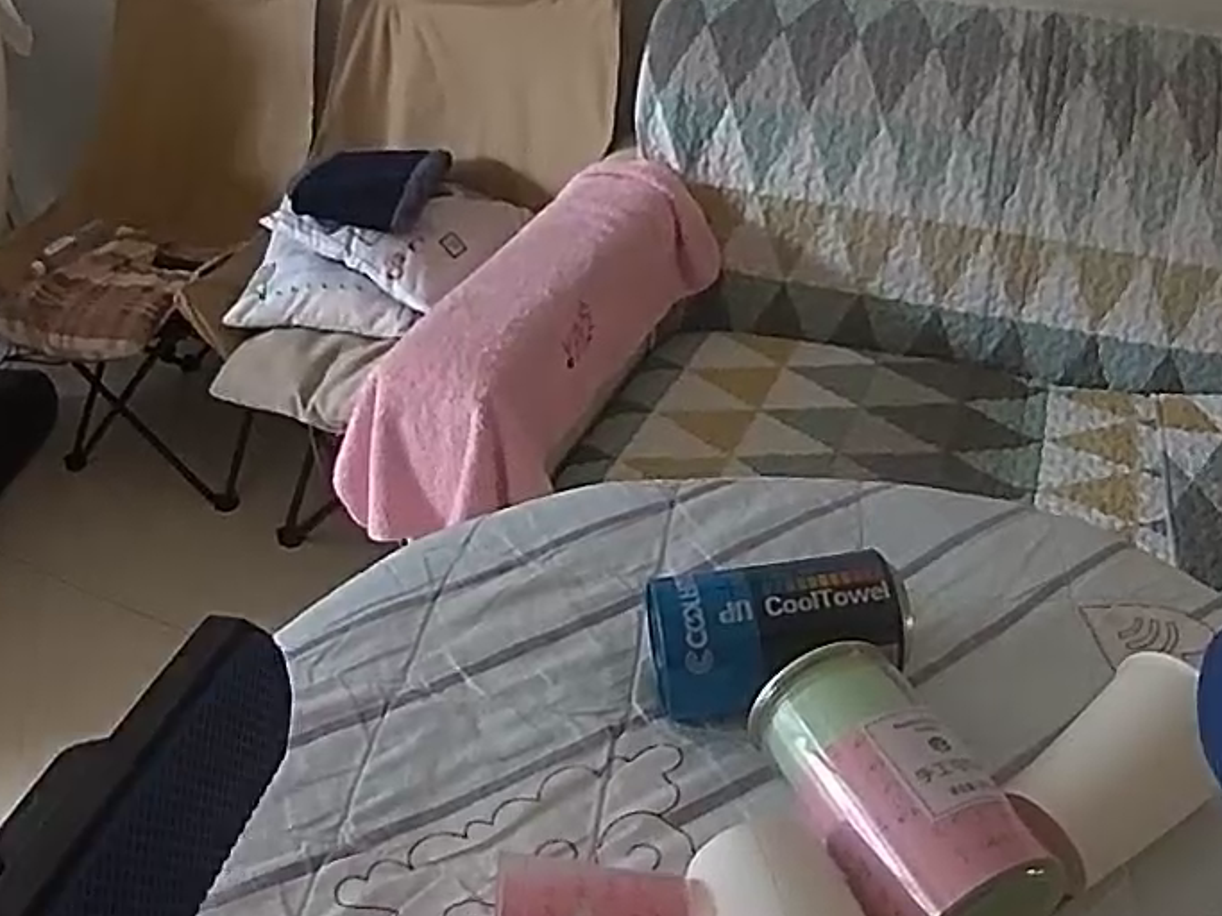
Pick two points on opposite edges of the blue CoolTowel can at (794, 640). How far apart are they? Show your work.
True size ≈ 11.4 cm
Edge pixels: (646, 655), (904, 630)
Size in the image = √((904 − 646)² + (655 − 630)²) = 259 px
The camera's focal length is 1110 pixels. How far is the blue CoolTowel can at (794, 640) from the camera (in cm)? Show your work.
Depth = focal length × true size ÷ size in the image = 1110 × 11.4 ÷ 259 = 48.9 cm
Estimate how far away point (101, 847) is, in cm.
7.1
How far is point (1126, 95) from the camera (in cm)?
138.1
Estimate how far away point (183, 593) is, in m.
1.566
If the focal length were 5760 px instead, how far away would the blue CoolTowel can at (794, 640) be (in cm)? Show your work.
Depth = focal length × true size ÷ size in the image = 5760 × 11.4 ÷ 259 = 253.5 cm
